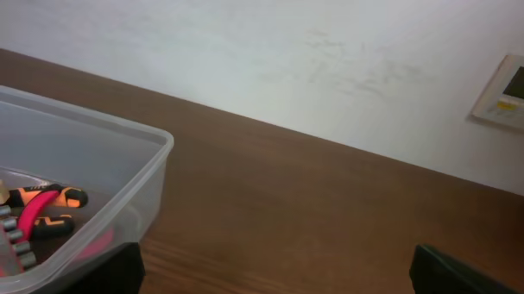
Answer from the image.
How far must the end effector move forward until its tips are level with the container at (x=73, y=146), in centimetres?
20.2cm.

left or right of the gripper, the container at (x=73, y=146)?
Left.

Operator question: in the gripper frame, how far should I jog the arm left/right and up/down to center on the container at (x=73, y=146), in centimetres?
Left 21.7cm / down 4.5cm.

